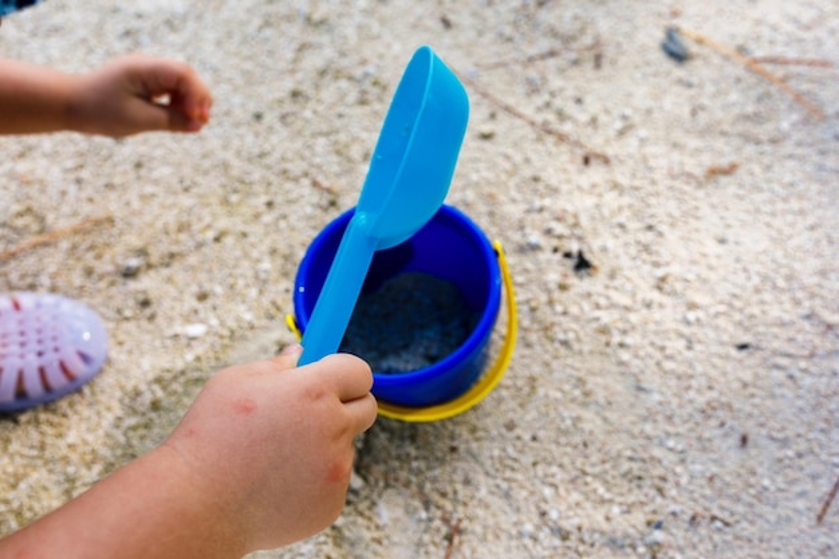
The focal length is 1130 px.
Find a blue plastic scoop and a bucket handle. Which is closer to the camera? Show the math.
Blue plastic scoop: pixel (393, 189), depth ≈ 55.5 cm
Bucket handle: pixel (484, 378), depth ≈ 64.3 cm
Depths: 55.5 < 64.3
Answer: blue plastic scoop
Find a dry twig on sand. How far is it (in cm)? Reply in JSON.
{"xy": [753, 69], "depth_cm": 79.8}
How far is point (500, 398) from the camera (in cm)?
67.3
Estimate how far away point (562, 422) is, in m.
0.662
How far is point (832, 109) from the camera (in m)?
0.768
